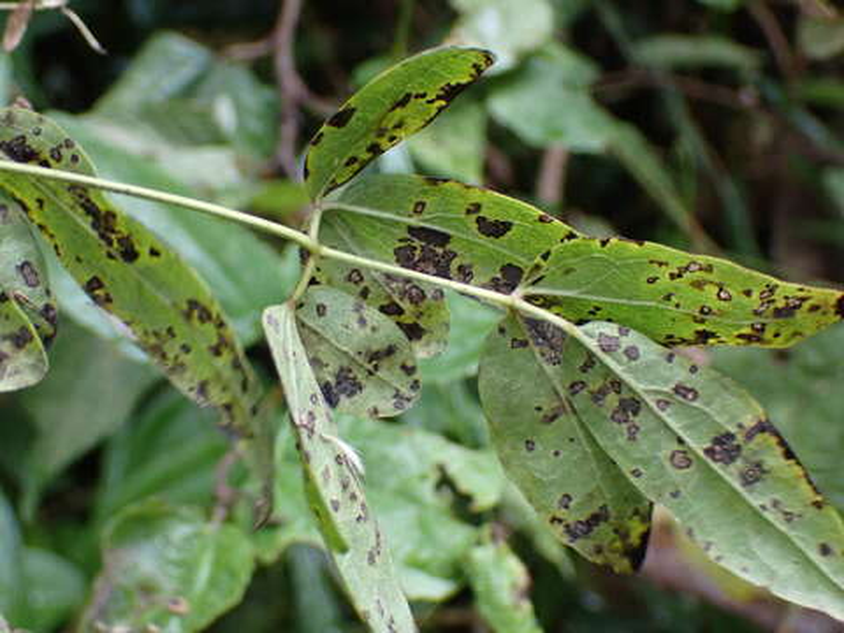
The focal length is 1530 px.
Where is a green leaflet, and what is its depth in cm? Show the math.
Position in the image: (558, 449)
Endpoints: (493, 333), (626, 572)
Span in the image = sqrt((626 - 493)^2 + (572 - 333)^2) = 274 px
Actual span ≈ 4.6 cm
Distance = focal length * actual span / span in the image = 1530 * 4.6 / 274 = 25.7 cm
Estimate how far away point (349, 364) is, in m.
0.261
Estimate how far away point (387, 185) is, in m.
0.260
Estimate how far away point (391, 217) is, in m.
0.260
